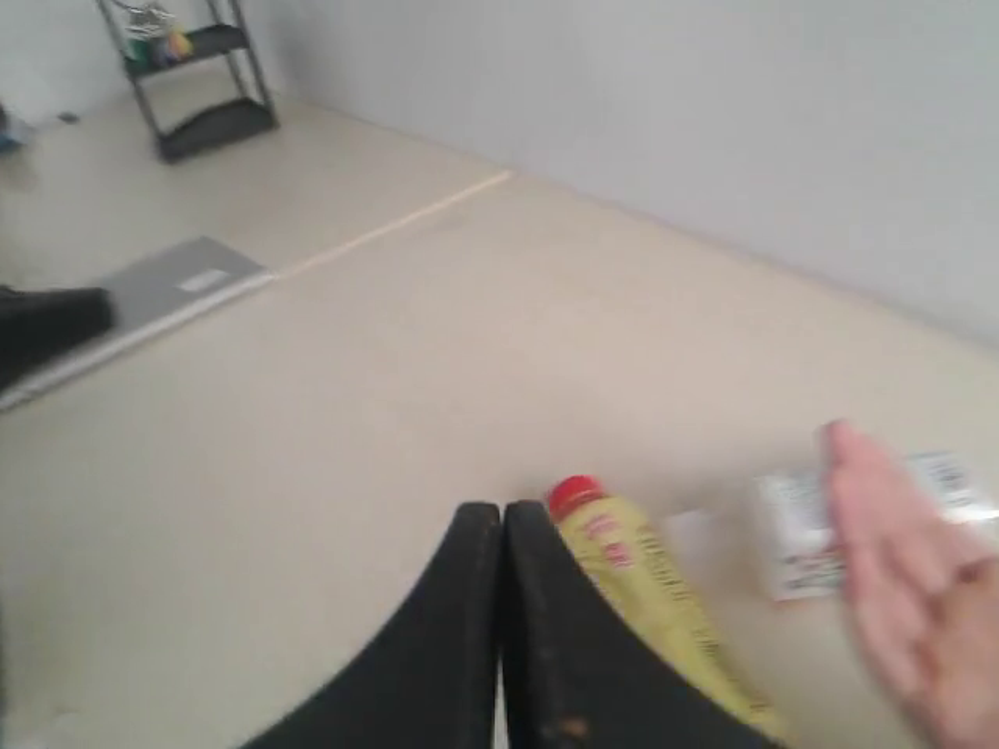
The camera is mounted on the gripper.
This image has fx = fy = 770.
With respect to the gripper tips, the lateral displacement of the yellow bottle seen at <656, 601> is 8.7 cm to the right.
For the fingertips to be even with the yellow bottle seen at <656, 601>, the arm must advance 23.4 cm.
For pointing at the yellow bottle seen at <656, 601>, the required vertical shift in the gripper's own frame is down.
